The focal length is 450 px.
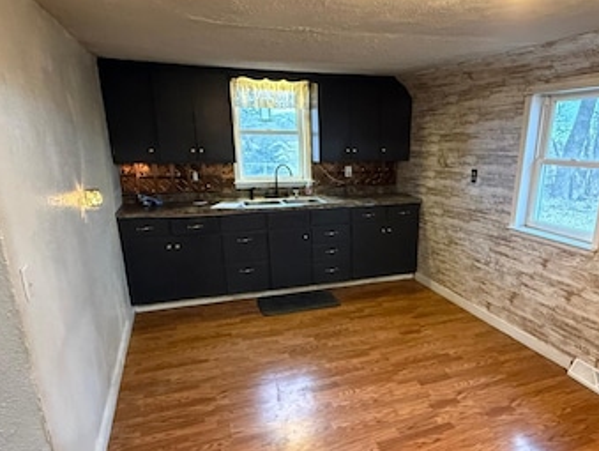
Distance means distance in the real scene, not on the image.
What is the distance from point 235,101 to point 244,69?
0.37 meters

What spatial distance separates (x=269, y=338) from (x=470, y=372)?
1547 millimetres

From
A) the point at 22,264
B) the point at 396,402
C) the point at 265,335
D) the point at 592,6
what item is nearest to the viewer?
the point at 22,264

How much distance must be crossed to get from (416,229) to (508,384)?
2.29 m

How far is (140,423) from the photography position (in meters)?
2.49

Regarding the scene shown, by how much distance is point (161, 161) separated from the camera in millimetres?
4400

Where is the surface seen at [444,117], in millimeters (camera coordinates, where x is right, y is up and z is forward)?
(1393, 980, 4152)

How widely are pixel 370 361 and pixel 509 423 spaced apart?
3.42 feet

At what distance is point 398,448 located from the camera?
2093 mm

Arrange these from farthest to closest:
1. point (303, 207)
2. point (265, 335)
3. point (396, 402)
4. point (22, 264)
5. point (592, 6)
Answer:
point (303, 207) → point (265, 335) → point (396, 402) → point (592, 6) → point (22, 264)

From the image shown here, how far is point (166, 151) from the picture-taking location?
14.4ft

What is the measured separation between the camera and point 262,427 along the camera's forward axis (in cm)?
237

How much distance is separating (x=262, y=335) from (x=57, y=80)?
2.05 m

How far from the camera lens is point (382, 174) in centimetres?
511

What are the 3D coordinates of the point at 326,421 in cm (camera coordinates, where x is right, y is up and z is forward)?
(16, -110, 236)

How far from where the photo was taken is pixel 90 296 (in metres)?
2.59

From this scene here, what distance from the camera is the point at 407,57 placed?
3.46 m

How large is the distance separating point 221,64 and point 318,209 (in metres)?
1.46

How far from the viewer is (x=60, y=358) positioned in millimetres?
1852

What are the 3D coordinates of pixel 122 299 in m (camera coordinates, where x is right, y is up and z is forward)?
(-1.33, -0.62, 3.74)

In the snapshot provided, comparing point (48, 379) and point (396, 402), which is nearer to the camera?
point (48, 379)

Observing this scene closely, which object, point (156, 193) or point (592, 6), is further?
point (156, 193)

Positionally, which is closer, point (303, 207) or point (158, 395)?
point (158, 395)
